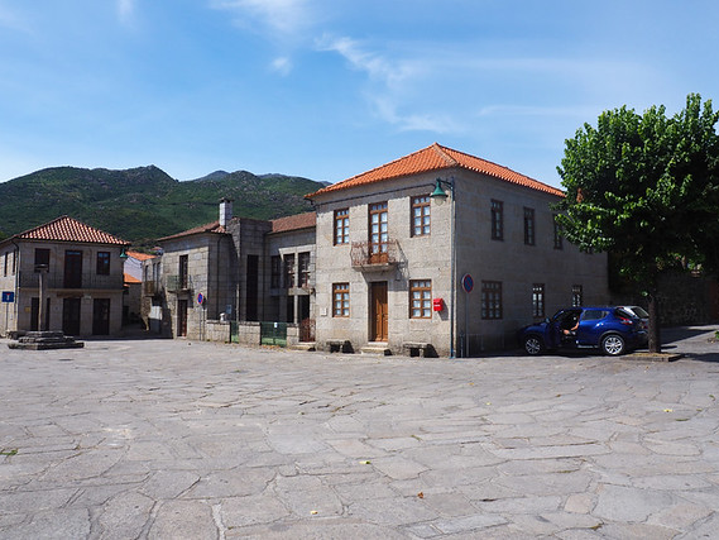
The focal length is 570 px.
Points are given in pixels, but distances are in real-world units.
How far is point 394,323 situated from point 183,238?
61.5 ft

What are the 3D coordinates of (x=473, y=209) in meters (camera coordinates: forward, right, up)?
(19.86, 3.94, 2.10)

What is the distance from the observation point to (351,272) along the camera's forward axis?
867 inches

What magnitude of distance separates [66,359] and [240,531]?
1767 cm

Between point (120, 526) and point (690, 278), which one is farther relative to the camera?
point (690, 278)

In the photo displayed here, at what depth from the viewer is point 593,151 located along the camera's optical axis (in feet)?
49.4

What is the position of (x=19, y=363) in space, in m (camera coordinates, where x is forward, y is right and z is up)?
(17.45, -10.44, -2.87)

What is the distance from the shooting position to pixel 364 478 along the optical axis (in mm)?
5103

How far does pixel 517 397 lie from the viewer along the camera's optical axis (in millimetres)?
9619

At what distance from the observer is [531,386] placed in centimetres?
1105

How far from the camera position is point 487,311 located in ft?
66.2

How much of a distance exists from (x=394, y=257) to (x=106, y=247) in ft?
82.0

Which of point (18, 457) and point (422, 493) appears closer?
point (422, 493)

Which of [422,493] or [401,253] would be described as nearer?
[422,493]

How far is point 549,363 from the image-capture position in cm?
1552

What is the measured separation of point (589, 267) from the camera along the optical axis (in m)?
26.3

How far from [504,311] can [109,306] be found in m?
27.7

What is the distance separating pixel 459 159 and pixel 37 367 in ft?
51.0

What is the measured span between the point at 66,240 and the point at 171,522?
36732 millimetres

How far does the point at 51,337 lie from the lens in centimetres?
2532

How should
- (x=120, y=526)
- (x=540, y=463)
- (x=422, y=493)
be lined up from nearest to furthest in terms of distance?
(x=120, y=526) → (x=422, y=493) → (x=540, y=463)

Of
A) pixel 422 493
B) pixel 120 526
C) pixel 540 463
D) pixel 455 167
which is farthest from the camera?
pixel 455 167

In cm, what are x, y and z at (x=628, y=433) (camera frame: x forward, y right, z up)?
(684, 320, -194)
